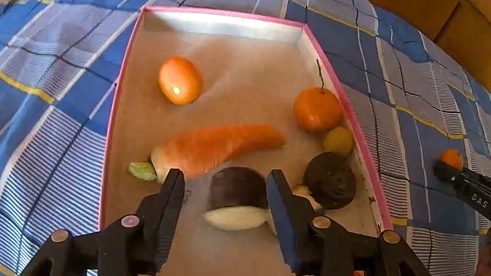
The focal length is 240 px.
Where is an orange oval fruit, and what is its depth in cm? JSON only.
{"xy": [181, 80], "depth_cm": 17.8}
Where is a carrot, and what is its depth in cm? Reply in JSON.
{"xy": [219, 148], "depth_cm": 15.2}
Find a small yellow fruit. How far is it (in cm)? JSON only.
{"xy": [338, 140], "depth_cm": 18.2}
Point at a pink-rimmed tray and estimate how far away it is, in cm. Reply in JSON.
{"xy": [119, 89], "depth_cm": 16.4}
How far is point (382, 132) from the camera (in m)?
0.226
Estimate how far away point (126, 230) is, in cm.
6.7
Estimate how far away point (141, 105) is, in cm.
18.9
